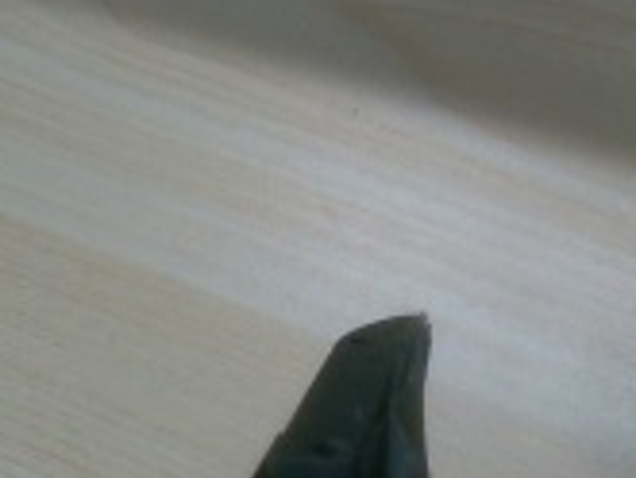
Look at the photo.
Give me the range from the camera to the point at (321,318). No need to be exact. Don't use digits. Answer: six inches
Find the depth of the point at (260,36). No need to be exact. Don't use digits. Answer: eight inches
how about the point at (75,456), is it farther than 3 inches from the camera
True or false? Answer: true
The point at (321,40) — depth? No need to be exact. Don't use digits. Answer: seven inches
